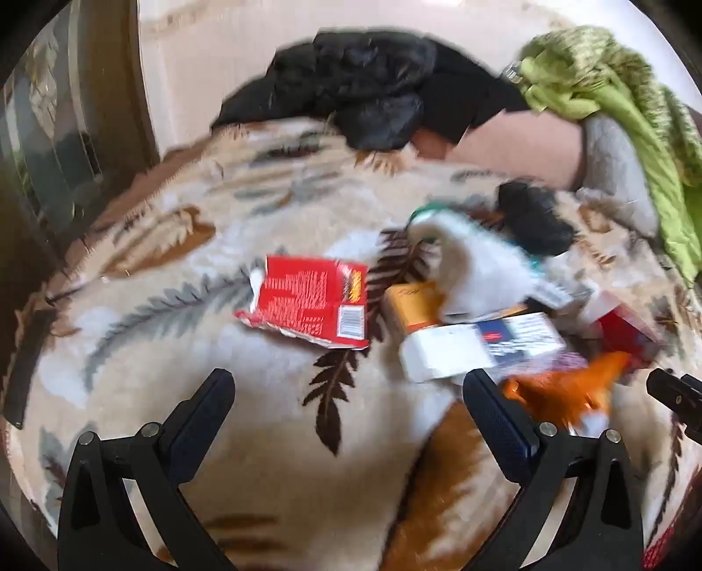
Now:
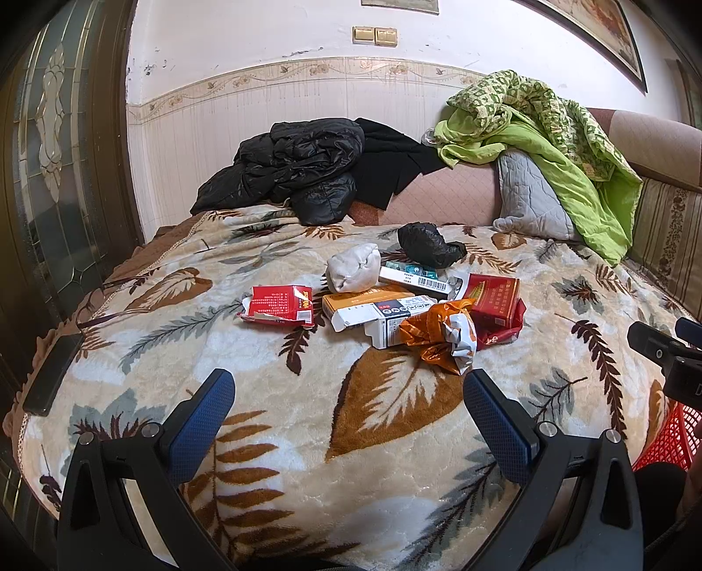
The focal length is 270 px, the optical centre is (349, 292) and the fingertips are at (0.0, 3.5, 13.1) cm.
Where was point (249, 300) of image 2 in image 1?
[261, 278]
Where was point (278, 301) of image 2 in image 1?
[309, 286]
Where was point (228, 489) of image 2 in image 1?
out of view
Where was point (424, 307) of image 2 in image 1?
[546, 343]
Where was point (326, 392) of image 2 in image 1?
[381, 496]
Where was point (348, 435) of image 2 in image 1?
[404, 568]
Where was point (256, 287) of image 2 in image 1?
[274, 257]
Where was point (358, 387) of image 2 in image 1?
[429, 484]
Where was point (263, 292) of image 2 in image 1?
[285, 267]
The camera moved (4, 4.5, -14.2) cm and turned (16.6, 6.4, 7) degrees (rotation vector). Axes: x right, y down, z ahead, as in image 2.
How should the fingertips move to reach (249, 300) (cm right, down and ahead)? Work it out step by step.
Match in image 1: (261, 278)
Lens distortion: small
Without the rotation = (261, 278) rotated by (-16.6, -6.4, -7) degrees = (226, 372)
Disparity in y = 372 - 300 = 72 px
Pixels from centre = 372 - 292 = 80 px
Depth = (focal length * move down - pixels from centre * move ahead) / disparity = (270 * 4.5 - 80 * (-14.2)) / 72 = (1215 - (-1136)) / 72 = 2351 / 72 = 32.7 cm
Right of the camera: about -12.8 cm
Down from the camera: about 1.0 cm
From the fingertips = (right, down, depth) - fingertips = (-12.8, 1.0, 32.7) - (0.0, 3.5, 13.1) = (-12.8, -2.5, 19.6) cm
Between the fingers? no
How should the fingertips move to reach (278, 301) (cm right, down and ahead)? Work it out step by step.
Match in image 1: (309, 286)
Lens distortion: small
Without the rotation = (309, 286) rotated by (-16.6, -6.4, -7) degrees = (280, 374)
Disparity in y = 374 - 301 = 73 px
Pixels from centre = 374 - 292 = 82 px
Depth = (focal length * move down - pixels from centre * move ahead) / disparity = (270 * 4.5 - 82 * (-14.2)) / 73 = (1215 - (-1164.4)) / 73 = 2379.4 / 73 = 32.6 cm
Right of the camera: about -8.8 cm
Down from the camera: about 1.1 cm
From the fingertips = (right, down, depth) - fingertips = (-8.8, 1.1, 32.6) - (0.0, 3.5, 13.1) = (-8.8, -2.4, 19.5) cm
Between the fingers? no
